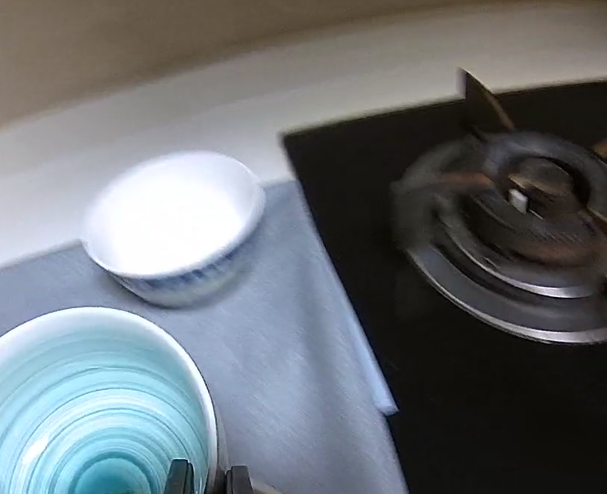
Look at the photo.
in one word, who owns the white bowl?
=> unknown
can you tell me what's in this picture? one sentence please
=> a white bowl and a teal bowl with swirly rings sit on a grey mat next to a black gas hob, with the tips of a gripper at the bottom edge.
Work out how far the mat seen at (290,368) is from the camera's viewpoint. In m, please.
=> 0.325
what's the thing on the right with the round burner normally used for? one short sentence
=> it's used for cooking food over a gas flame.
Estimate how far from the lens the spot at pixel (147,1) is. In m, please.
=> 0.479
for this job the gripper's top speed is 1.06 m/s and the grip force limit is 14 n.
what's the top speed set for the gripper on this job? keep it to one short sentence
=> the top speed is 1.06 m/s.
